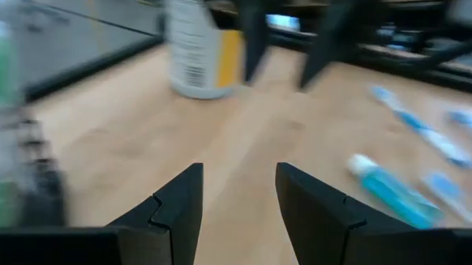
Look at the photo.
Do I correct left or right to get aligned with the plastic-wrapped toothbrush @ (454, 154)?
Answer: Right.
